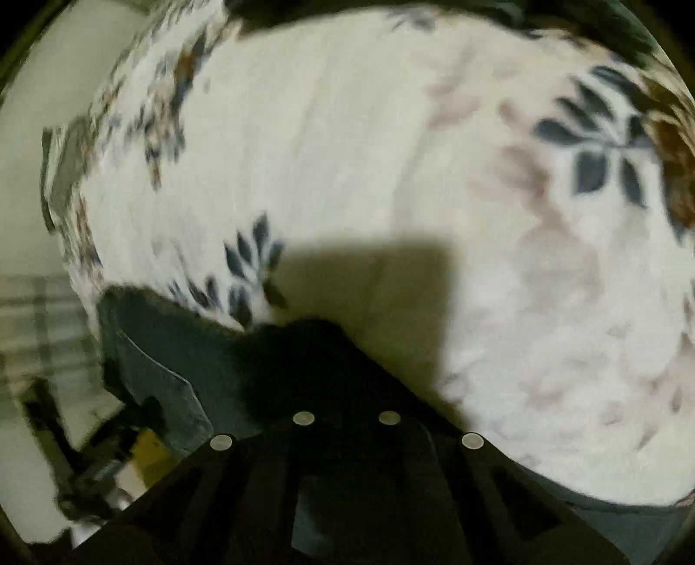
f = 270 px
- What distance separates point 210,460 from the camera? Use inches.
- 2.1 in
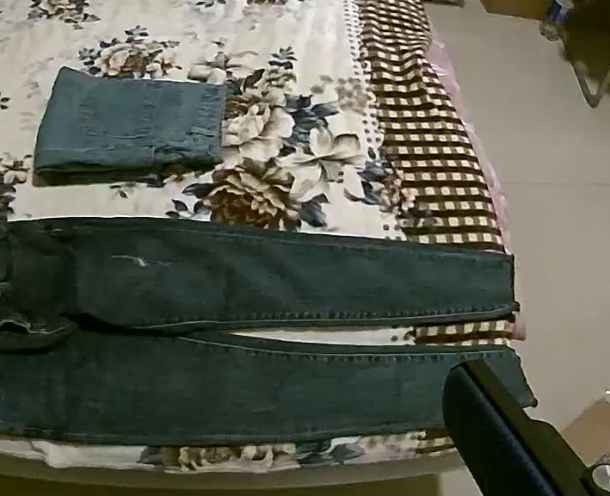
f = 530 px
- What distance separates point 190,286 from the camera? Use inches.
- 29.3 in
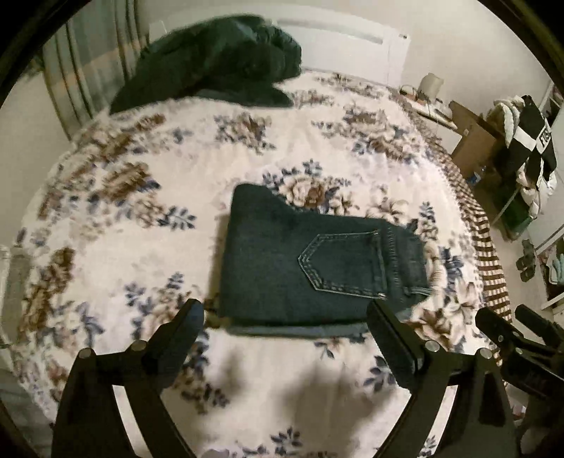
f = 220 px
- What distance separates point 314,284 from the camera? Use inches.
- 11.0 in
